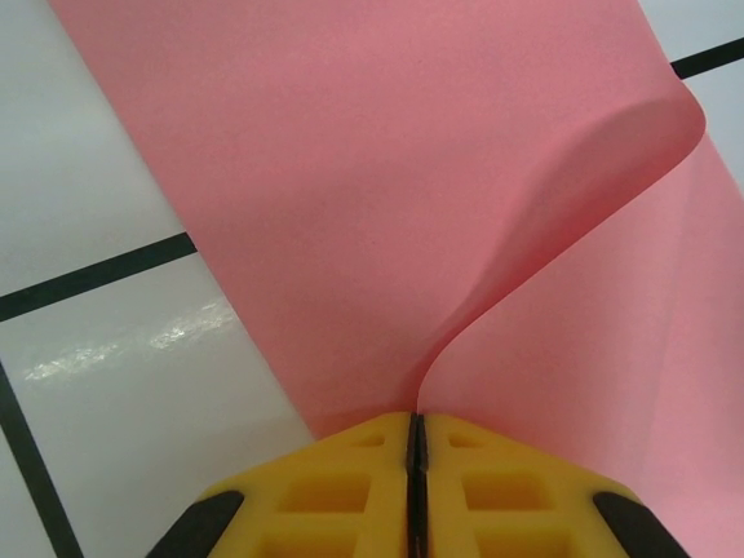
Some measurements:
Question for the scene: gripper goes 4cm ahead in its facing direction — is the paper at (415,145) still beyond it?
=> no
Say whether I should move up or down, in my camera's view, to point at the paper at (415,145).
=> up
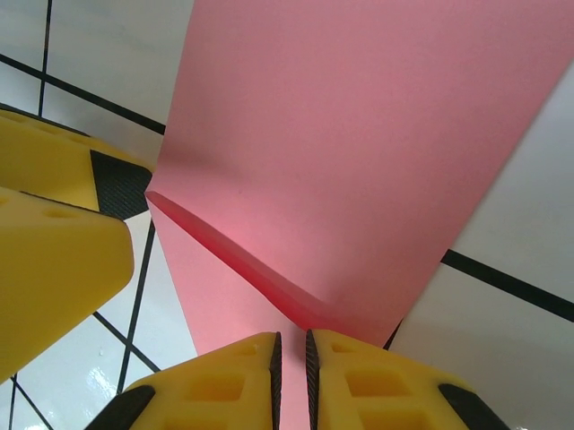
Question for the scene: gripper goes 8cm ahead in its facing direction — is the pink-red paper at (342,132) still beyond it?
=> no
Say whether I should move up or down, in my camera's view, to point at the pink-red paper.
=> up
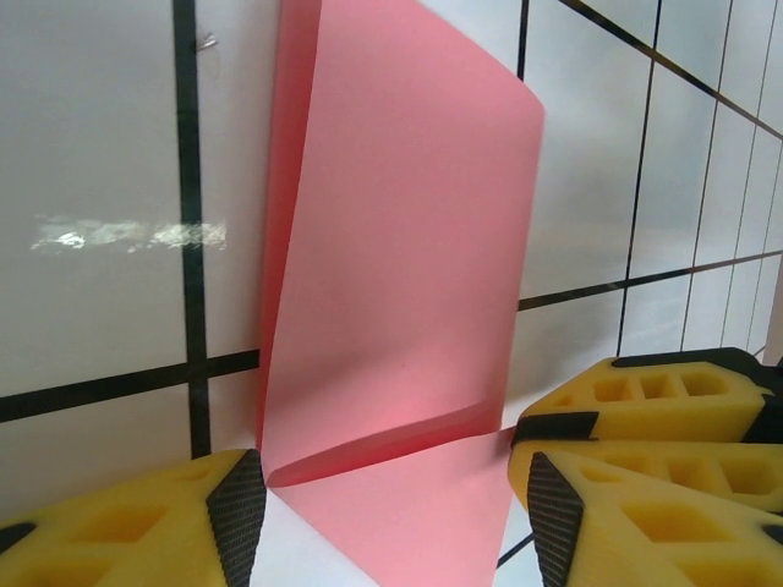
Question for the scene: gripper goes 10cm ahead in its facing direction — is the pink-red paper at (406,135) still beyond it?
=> no
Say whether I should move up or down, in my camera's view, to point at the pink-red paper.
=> up
